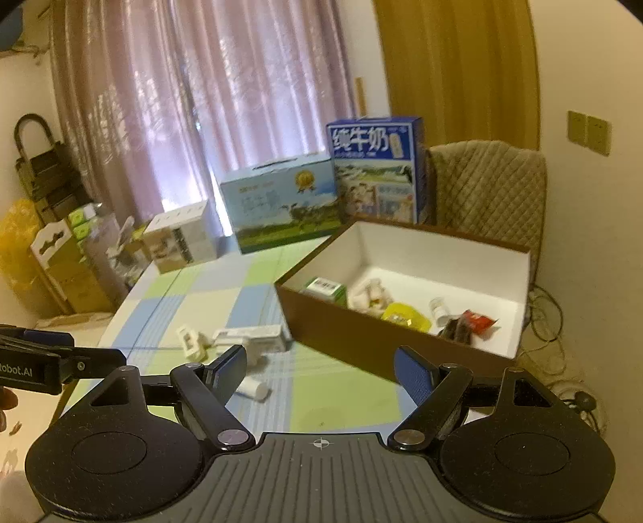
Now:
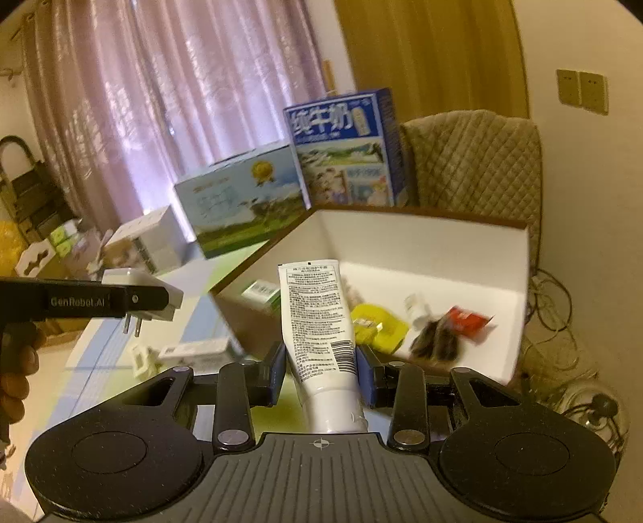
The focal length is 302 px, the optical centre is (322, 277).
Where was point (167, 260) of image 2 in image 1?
[204, 251]
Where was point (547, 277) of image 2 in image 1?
[542, 293]
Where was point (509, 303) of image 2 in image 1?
[511, 310]
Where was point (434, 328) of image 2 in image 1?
[454, 324]
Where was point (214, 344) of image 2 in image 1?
[268, 330]
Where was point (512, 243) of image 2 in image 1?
[516, 263]
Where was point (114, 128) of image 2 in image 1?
[139, 117]
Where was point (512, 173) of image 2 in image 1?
[519, 199]
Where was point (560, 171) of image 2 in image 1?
[561, 200]
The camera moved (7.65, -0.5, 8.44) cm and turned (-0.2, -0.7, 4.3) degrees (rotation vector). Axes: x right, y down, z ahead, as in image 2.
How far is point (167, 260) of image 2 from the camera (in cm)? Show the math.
Same point in image 1: (204, 251)
Lens distortion: too large to triangulate
Depth by eye ≈ 68.3 cm
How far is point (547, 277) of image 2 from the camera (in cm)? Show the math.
Same point in image 1: (542, 293)
Lens distortion: too large to triangulate
Depth by eye ≈ 73.8 cm
